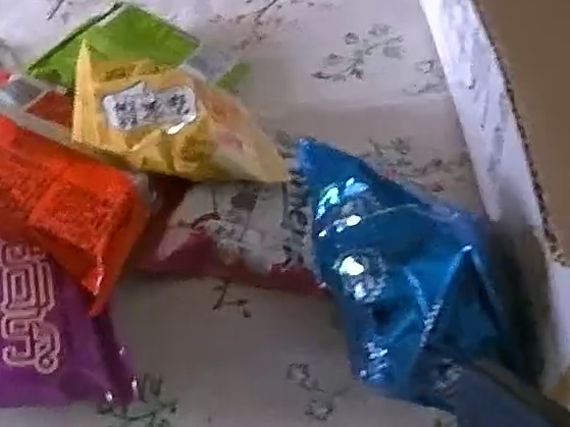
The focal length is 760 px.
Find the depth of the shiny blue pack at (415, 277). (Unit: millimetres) About 206 millimetres
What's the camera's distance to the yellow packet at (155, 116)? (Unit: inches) About 11.3 inches
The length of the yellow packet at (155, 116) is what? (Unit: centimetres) About 8.3 centimetres
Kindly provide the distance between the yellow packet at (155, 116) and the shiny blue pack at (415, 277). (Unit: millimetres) About 123 millimetres
